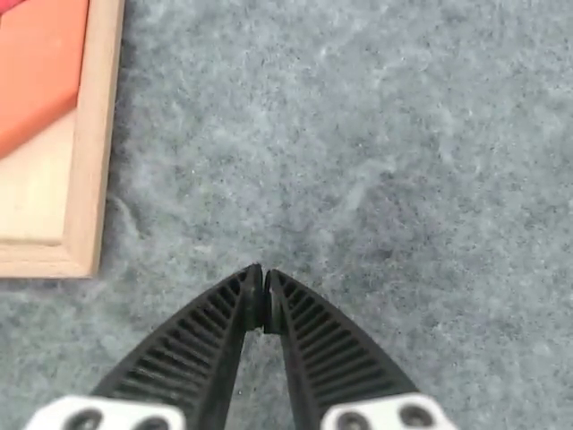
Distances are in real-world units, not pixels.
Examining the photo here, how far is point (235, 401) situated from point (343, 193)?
8.6 cm

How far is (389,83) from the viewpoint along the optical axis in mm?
177

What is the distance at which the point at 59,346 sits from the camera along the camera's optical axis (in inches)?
5.15

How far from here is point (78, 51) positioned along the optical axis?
142 mm

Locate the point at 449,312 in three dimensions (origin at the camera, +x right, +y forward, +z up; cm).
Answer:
(6.6, 16.1, -4.0)

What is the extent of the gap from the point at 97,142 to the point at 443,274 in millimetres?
139

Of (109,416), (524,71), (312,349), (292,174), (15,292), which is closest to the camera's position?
(109,416)

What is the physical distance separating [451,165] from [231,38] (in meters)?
0.11

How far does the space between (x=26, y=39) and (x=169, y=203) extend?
0.07 metres

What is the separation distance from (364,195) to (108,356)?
0.357ft

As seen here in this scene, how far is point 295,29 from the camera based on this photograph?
17.3 cm

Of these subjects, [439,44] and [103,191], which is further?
[439,44]

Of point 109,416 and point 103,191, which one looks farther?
point 103,191

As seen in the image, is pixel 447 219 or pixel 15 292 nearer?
pixel 15 292

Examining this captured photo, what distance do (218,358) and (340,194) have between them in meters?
0.09

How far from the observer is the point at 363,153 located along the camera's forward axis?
16.8 centimetres

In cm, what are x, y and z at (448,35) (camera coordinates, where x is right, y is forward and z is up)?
(7.7, 18.9, 8.1)

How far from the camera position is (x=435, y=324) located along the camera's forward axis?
0.520ft

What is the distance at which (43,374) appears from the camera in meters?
0.13

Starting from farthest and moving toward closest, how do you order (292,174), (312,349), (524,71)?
(524,71) → (292,174) → (312,349)

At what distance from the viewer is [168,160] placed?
15.1 centimetres

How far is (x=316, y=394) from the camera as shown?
0.08m

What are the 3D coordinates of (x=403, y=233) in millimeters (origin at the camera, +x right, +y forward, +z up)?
(49, 164, -9)
